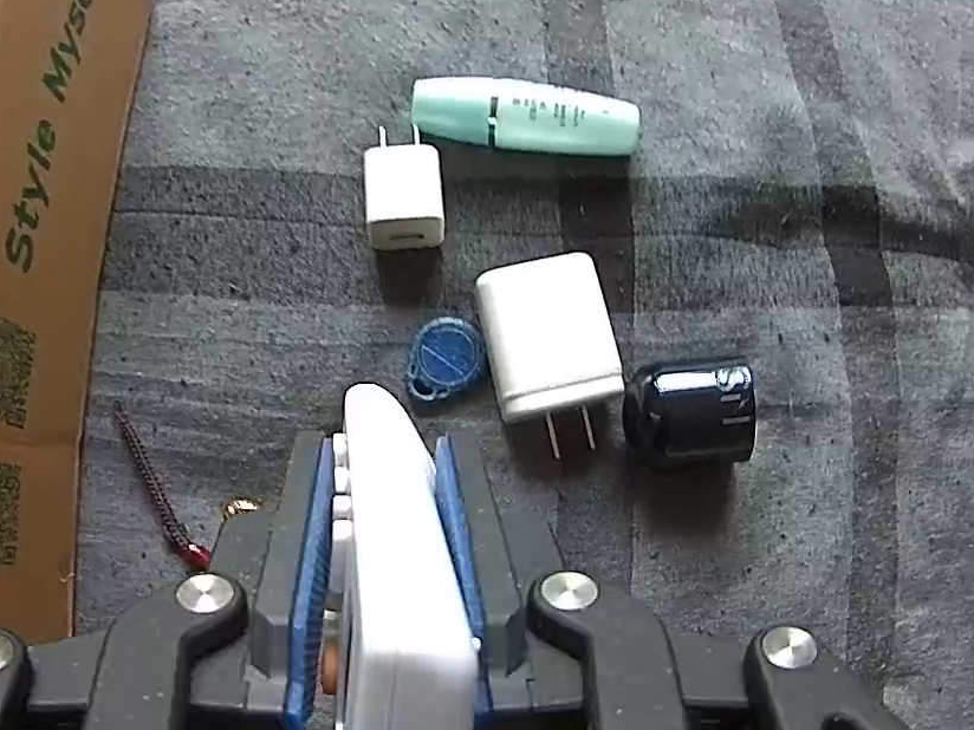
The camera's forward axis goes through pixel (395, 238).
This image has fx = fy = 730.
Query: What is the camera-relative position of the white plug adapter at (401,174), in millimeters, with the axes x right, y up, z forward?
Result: (6, 33, 262)
